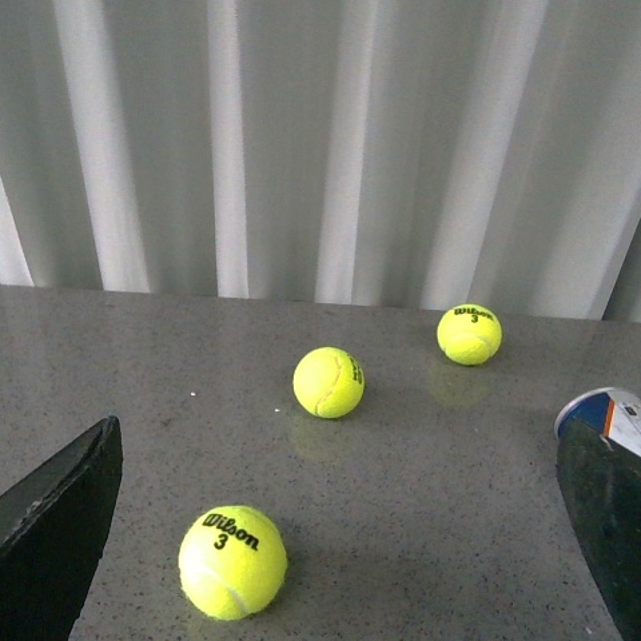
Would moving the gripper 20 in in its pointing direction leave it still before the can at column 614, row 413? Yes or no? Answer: No
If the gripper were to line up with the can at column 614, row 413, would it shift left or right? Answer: Right
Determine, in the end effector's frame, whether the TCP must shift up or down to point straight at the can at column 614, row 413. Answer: Down
